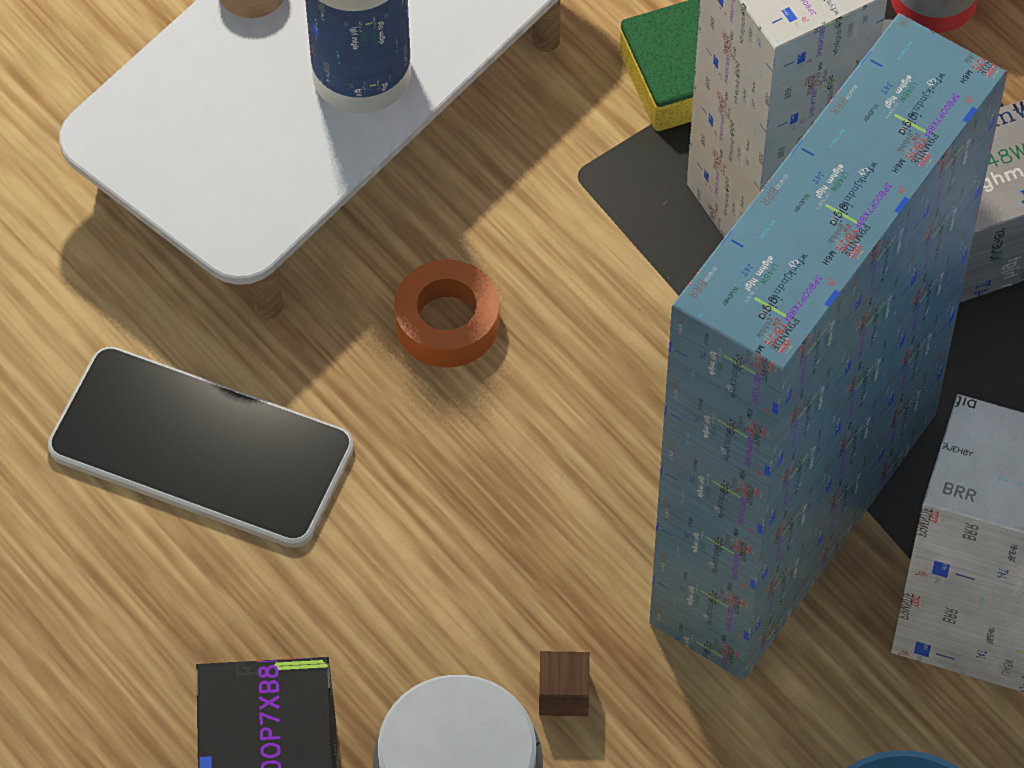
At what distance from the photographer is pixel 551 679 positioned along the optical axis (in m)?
1.759

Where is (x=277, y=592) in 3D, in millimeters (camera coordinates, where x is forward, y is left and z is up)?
(1811, 121, -107)

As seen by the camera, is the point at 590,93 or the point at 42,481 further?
the point at 590,93

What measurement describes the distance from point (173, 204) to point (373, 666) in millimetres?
268

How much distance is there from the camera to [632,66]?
1.954 metres

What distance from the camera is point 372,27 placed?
5.940 feet

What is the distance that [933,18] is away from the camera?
1.970m

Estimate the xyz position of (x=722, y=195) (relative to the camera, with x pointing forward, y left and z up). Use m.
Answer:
(1.886, -0.113, 0.101)

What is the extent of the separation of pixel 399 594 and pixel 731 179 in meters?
0.283

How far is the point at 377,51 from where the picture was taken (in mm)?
1831

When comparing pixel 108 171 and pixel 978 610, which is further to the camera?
pixel 108 171

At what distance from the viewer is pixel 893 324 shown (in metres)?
1.652

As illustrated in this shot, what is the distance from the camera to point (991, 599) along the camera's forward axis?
170.7 cm

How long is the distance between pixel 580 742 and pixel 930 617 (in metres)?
0.187

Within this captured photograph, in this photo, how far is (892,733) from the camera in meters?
1.771

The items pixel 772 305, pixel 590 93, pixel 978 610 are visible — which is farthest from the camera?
pixel 590 93

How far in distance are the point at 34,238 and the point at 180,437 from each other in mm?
155

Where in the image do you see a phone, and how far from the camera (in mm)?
(201, 446), 1844 mm
